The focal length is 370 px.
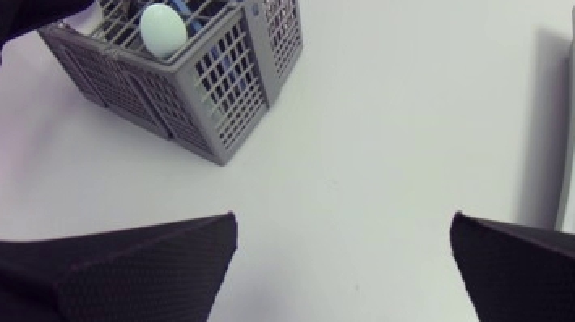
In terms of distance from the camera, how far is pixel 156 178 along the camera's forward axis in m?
0.30

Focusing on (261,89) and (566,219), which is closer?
(566,219)

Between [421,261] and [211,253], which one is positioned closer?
[211,253]

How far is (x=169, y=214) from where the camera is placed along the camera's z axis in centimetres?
28.4

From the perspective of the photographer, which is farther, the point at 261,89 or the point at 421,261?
the point at 261,89

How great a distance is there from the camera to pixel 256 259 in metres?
0.26

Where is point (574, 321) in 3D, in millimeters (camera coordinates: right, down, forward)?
(47, 30, 45)

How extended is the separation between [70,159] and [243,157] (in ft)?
0.62

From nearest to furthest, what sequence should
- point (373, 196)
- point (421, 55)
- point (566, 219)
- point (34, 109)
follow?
point (566, 219), point (373, 196), point (421, 55), point (34, 109)

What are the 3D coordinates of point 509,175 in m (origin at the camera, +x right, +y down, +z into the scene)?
(0.174, 0.015, 0.254)

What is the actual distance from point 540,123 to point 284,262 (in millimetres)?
248

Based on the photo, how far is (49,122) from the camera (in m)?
0.36

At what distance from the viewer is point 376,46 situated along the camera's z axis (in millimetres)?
339

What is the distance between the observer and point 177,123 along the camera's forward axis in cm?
27.1

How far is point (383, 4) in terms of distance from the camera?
14.58 inches

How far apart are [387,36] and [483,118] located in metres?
0.13

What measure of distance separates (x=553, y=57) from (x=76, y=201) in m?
0.50

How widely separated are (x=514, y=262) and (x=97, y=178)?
33.3 cm

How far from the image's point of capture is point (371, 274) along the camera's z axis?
23.9cm

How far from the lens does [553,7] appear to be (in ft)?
1.12

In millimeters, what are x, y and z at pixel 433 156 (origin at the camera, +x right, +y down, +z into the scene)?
(114, -3, 274)

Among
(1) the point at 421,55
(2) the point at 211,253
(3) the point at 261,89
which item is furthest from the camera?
(1) the point at 421,55

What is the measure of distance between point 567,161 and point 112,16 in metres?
0.35
